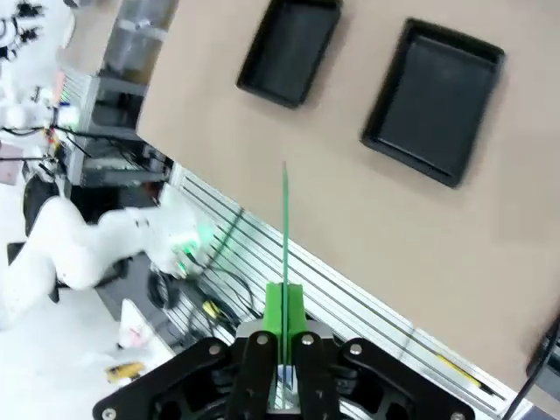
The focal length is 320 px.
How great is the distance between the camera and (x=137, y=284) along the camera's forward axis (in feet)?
8.44

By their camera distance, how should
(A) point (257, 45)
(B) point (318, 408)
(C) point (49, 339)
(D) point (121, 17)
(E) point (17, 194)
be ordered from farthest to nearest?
(E) point (17, 194) → (C) point (49, 339) → (D) point (121, 17) → (A) point (257, 45) → (B) point (318, 408)

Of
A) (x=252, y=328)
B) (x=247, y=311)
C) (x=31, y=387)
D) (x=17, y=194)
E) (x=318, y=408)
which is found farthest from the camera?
(x=17, y=194)

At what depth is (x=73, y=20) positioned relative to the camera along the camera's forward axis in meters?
1.55

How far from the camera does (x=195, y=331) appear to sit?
2.839ft

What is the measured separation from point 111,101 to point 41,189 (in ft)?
3.10

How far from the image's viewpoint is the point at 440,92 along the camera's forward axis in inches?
13.59

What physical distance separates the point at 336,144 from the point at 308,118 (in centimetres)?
6.4

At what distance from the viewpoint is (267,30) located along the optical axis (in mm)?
471

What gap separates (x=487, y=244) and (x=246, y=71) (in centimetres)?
45.2

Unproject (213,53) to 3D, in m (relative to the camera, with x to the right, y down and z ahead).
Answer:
(-0.134, -0.338, 0.571)

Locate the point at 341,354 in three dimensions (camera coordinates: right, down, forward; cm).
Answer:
(2.2, 4.6, 10.0)

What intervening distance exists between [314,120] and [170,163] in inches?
68.98

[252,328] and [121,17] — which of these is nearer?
[252,328]

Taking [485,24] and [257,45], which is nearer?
[485,24]

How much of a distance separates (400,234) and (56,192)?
1784 millimetres

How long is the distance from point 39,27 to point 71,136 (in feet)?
5.44

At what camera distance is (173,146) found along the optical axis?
25.99 inches

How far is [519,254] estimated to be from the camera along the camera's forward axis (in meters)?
0.30

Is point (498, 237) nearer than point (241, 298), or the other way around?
point (498, 237)

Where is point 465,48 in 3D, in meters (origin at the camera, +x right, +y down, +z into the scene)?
(0.239, -0.219, 0.310)

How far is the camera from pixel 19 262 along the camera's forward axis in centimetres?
51.4

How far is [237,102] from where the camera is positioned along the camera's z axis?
54.2cm
